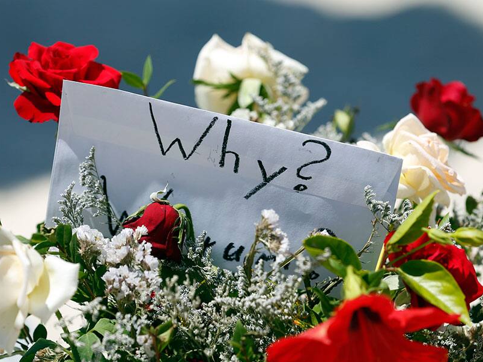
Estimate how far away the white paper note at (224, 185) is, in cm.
213.7
